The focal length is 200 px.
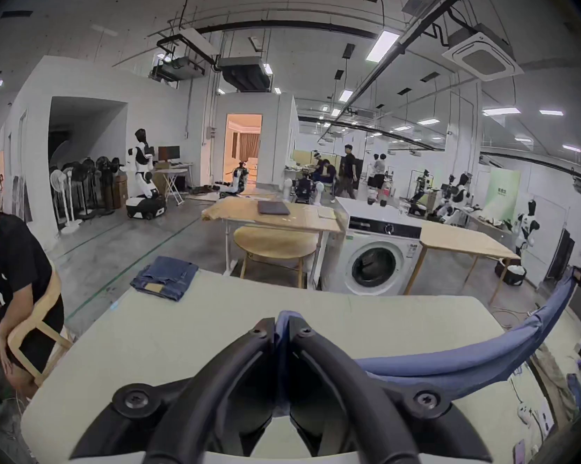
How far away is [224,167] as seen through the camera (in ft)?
19.415

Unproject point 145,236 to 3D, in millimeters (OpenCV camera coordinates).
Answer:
(-2032, 67, 2310)

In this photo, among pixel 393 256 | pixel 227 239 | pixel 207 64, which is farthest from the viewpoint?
pixel 207 64

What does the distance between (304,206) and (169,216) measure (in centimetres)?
268.6

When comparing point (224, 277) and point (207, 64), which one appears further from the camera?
point (207, 64)

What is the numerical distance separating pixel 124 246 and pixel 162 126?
3808 millimetres

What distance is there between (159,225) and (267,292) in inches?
107.24

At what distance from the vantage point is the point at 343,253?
1322 mm

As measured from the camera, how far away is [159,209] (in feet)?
9.471

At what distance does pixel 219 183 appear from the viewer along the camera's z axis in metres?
3.536

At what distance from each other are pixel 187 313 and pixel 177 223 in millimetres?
2689

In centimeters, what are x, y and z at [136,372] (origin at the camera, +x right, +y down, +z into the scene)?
(-43.9, 41.2, 36.0)

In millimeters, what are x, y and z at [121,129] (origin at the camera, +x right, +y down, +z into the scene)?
(-3626, -2251, 2887)

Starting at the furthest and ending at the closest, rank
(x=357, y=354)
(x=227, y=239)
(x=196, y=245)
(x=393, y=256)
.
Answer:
(x=196, y=245), (x=227, y=239), (x=393, y=256), (x=357, y=354)

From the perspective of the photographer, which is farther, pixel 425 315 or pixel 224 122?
pixel 224 122

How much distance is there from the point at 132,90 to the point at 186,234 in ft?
12.202

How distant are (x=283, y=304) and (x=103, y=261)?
2290 millimetres

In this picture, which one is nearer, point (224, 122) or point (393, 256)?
point (393, 256)

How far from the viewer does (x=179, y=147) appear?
14.814ft

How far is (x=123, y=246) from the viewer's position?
197.8 centimetres

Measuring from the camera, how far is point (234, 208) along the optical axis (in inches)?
57.18

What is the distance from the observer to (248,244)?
160.1 centimetres

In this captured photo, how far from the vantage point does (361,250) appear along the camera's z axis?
4.297 ft
